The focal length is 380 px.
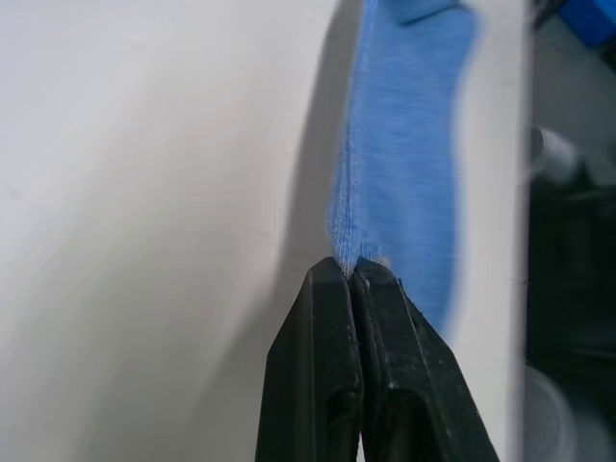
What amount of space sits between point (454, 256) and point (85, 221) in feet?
0.412

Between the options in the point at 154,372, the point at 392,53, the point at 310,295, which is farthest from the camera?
the point at 392,53

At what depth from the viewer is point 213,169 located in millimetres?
140

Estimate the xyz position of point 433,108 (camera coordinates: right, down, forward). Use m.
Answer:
(0.053, -0.051, 0.160)

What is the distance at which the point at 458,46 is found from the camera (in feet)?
0.581

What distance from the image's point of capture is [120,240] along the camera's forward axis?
0.400ft

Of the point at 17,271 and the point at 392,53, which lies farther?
the point at 392,53

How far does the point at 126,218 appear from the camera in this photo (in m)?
0.126

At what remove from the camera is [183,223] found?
0.130m

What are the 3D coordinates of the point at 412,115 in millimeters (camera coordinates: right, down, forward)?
(42, -46, 152)

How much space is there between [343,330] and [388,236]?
0.064m

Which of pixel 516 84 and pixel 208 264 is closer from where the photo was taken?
pixel 208 264

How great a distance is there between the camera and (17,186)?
4.68 inches

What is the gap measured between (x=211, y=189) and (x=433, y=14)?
133 mm

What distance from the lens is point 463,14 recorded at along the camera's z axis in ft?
0.599

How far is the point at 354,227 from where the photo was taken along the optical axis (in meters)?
0.100

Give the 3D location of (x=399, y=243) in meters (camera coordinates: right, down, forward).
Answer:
(0.030, 0.005, 0.125)

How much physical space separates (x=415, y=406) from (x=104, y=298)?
9.4 centimetres

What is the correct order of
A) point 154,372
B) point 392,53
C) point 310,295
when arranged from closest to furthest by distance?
point 310,295
point 154,372
point 392,53

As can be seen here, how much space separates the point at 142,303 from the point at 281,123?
0.087 metres

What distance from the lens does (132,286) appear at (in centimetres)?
11.6

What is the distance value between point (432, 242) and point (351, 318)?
0.075 metres

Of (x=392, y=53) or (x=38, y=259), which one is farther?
(x=392, y=53)
